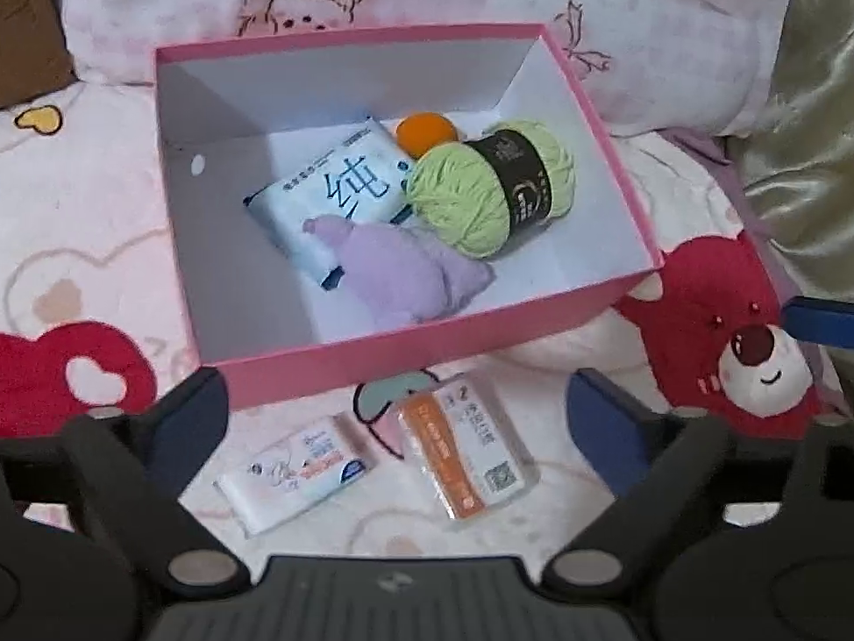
**Question:** Which is smaller in real life, the green yarn ball at (494, 185) or the small white tissue pack at (296, 470)?
**Answer:** the small white tissue pack

**Question:** Moving the small white tissue pack at (296, 470) horizontally to reach the orange-white packet: right or left?
**Answer:** right

**Question:** In terms of the image's left and right, which way does the green yarn ball at (494, 185) go to reach the small white tissue pack at (296, 470)?
**Answer:** left

